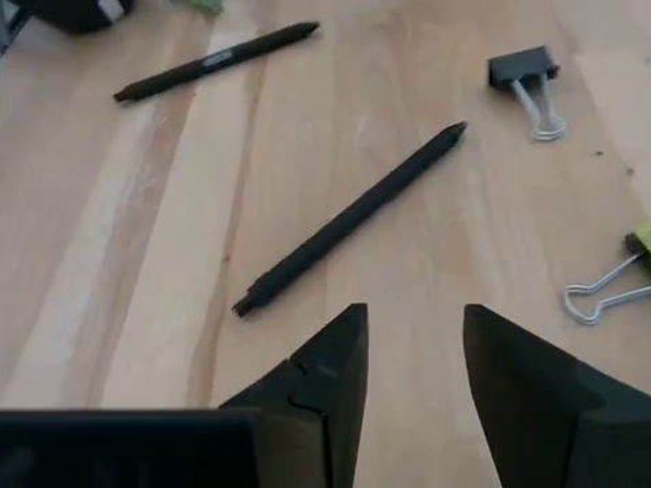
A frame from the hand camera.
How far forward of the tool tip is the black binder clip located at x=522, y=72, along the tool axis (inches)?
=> 6.0 in.
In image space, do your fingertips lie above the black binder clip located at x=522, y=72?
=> No.
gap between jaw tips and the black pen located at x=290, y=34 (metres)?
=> The gap is 0.256 m.
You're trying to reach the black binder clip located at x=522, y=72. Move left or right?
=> The answer is right.
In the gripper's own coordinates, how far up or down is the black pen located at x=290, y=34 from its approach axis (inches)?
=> For the arm to point straight at the black pen located at x=290, y=34, its up/down shift in the end effector's frame is 3.4 in up.
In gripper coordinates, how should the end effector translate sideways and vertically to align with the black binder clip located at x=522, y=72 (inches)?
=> It's 2.7 in to the right and 2.4 in up in the gripper's frame.
